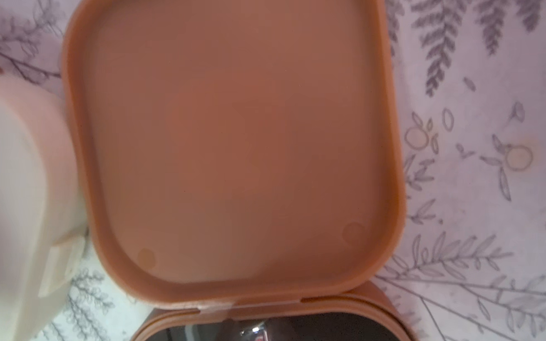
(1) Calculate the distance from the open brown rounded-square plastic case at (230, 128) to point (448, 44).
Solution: around 3.0 inches
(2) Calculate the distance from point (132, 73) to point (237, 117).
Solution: around 1.6 inches
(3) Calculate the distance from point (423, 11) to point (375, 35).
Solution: around 0.7 inches
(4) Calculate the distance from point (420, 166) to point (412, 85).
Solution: around 1.0 inches
